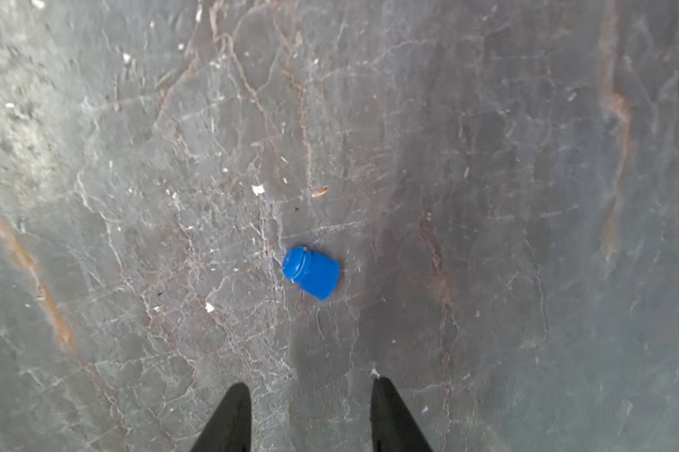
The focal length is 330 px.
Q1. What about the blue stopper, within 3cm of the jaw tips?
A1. no

